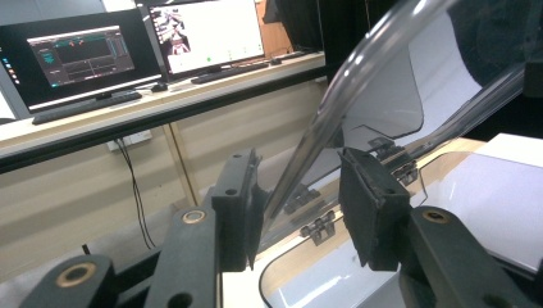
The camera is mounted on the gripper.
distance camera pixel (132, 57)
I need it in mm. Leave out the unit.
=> 1378
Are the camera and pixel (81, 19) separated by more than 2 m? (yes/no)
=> No
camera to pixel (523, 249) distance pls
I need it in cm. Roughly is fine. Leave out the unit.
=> 26
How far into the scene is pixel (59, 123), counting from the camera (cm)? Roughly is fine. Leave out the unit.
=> 104
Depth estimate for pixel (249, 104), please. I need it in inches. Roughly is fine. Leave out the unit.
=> 57
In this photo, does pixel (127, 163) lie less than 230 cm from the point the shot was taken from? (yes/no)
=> Yes
